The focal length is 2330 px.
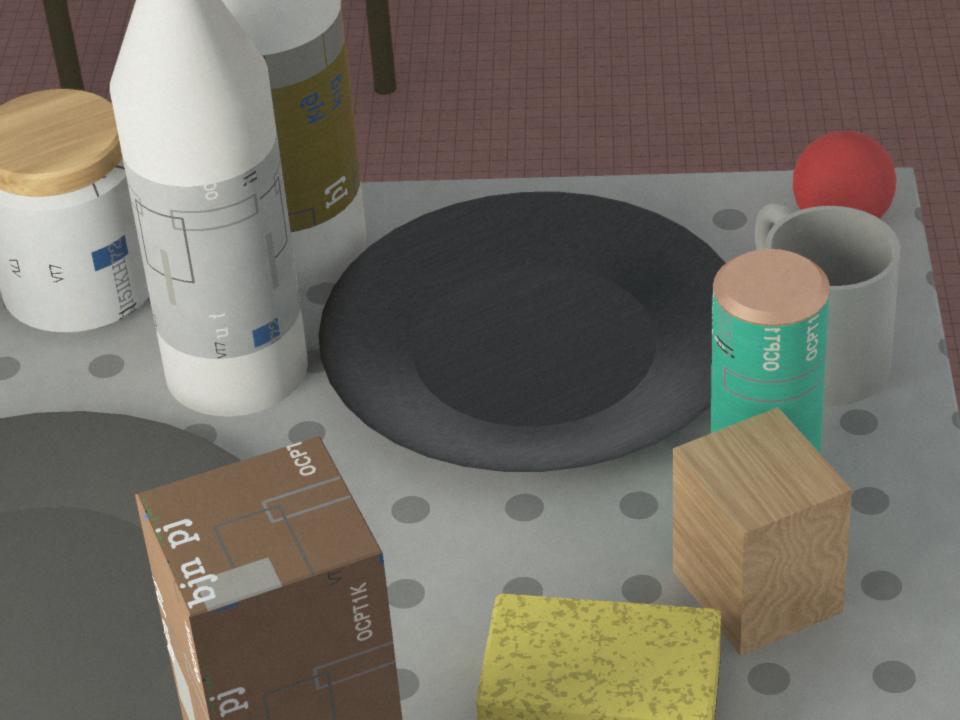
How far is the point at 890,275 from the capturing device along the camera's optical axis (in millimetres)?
1154

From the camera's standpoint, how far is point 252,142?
43.93 inches

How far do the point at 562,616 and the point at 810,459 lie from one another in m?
0.132

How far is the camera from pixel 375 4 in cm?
281.8

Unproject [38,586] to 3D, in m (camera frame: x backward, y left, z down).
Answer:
(-1.125, 0.213, 0.109)

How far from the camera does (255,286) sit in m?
1.165

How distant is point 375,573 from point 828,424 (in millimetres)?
387

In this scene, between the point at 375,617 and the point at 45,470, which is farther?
the point at 45,470

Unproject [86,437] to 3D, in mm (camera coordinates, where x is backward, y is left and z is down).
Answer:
(-1188, 200, 39)

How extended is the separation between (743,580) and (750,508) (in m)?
0.034

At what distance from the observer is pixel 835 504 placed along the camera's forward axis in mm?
1037

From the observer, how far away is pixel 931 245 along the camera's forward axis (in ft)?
8.615

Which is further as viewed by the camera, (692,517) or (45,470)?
(45,470)

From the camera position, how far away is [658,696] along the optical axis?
1011 millimetres

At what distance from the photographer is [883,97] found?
284.4 cm

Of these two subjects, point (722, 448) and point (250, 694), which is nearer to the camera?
point (250, 694)

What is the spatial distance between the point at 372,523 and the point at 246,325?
0.121 metres
